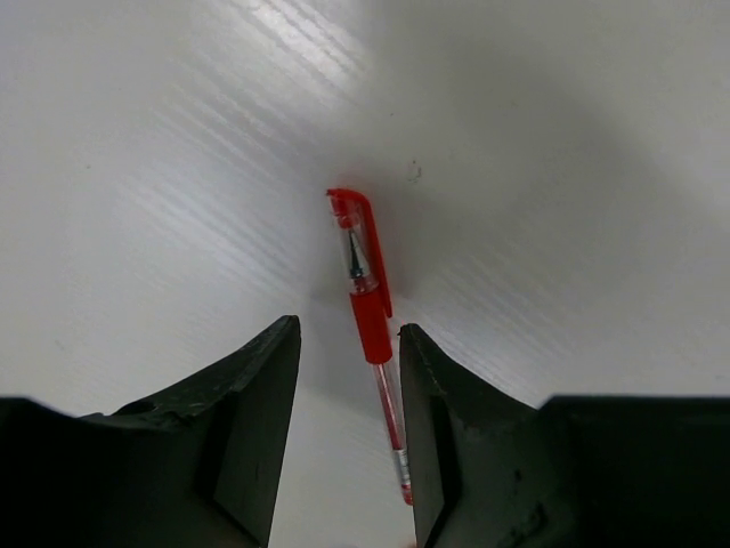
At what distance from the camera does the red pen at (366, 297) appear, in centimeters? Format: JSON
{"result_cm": 15.5}
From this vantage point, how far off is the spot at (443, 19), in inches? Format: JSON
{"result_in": 4.8}
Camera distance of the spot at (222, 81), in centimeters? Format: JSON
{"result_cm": 13.3}
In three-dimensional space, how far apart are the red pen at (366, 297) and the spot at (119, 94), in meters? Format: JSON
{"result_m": 0.101}
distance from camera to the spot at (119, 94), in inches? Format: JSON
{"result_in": 5.4}
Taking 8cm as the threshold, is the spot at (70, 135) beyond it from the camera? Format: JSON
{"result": true}
